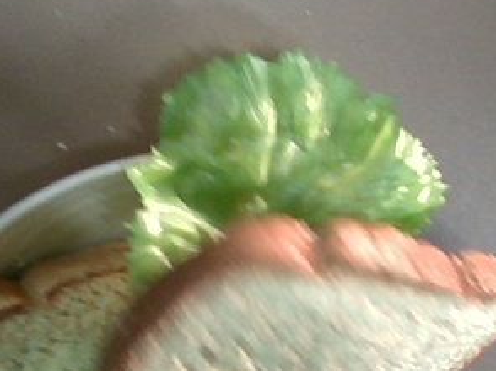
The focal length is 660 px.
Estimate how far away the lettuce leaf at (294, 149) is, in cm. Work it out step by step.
Physical size ≈ 9.5 cm
Opposite edges: (132, 182), (401, 129)
Size in the image = √((401 − 132)² + (182 − 129)²) = 274 px
Depth = focal length × physical size ÷ size in the image = 660 × 9.5 ÷ 274 = 22.9 cm
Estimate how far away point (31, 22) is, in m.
0.203
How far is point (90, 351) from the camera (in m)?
0.240
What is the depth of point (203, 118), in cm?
20.4
